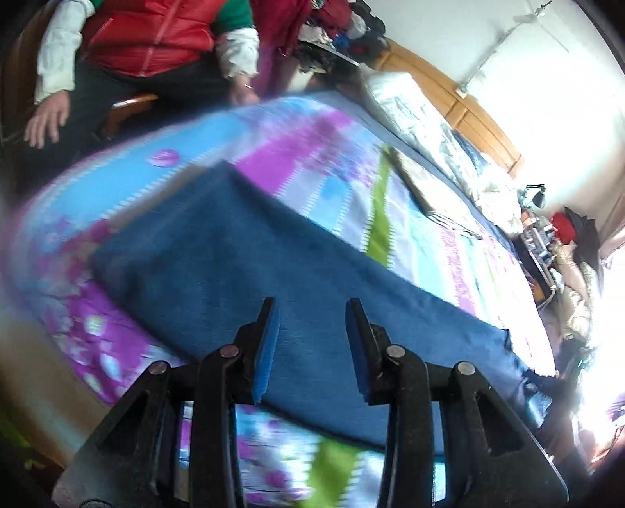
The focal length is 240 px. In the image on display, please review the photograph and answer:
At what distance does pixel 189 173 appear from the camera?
8.90 inches

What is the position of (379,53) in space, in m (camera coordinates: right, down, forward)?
(0.427, -1.251, 1.105)

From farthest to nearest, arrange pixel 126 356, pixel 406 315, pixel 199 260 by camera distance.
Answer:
pixel 406 315 > pixel 199 260 > pixel 126 356

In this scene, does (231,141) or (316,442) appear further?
(231,141)

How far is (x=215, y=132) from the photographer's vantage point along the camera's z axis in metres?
0.305

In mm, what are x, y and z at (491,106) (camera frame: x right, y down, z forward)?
(1225, -981, 1072)

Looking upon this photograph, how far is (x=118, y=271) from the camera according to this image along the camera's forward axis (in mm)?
127

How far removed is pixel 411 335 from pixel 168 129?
40.4cm

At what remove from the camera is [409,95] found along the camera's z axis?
960mm

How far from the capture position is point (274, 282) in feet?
0.627

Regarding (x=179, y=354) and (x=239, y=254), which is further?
(x=239, y=254)

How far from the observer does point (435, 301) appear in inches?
10.90

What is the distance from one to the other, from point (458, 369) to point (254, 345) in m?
0.072

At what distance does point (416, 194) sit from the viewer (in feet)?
1.736

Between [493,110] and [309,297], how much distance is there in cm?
182.4

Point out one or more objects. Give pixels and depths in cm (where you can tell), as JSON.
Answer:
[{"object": "wooden headboard", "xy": [468, 113], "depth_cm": 116.1}, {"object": "pale quilt", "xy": [422, 117], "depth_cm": 96.2}, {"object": "red vest", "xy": [156, 35]}, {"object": "shelf", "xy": [538, 244]}]

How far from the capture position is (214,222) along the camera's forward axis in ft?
0.637

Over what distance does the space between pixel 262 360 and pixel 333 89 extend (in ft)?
4.302
